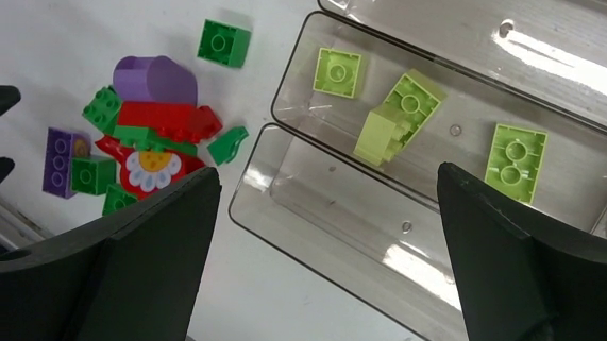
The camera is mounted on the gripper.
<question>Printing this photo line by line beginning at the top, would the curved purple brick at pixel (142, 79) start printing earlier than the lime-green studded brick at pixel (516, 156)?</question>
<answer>Yes.</answer>
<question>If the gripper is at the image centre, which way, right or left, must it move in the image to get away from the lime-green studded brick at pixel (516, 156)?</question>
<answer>Left.</answer>
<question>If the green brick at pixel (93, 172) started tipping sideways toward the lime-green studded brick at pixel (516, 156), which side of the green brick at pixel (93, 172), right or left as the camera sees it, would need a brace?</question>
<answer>Right.</answer>
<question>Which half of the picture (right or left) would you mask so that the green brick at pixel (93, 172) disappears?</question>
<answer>Left.</answer>
